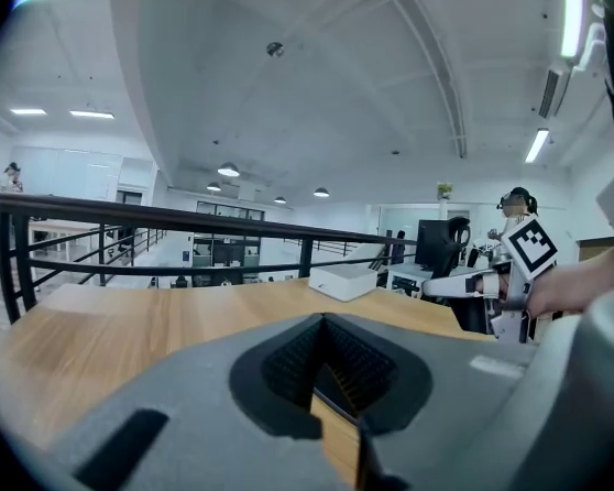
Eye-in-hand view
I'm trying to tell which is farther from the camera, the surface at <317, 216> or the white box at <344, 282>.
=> The surface at <317, 216>.
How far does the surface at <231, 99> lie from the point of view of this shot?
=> 2.51 m.
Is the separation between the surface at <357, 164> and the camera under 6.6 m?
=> Yes.
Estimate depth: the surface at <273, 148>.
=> 4.47 m.
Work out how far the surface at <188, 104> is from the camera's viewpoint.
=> 2.40 m.
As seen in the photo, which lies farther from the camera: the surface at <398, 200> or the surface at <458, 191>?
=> The surface at <398, 200>.
